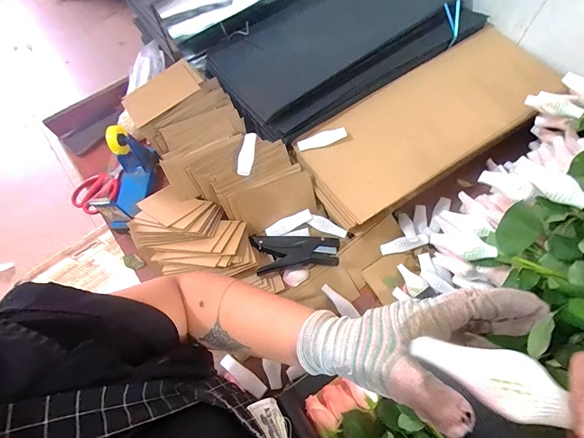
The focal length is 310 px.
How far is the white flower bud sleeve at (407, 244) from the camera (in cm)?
57.3
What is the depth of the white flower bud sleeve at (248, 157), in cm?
55.6
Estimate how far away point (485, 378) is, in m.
0.169
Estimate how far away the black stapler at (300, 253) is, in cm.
54.0
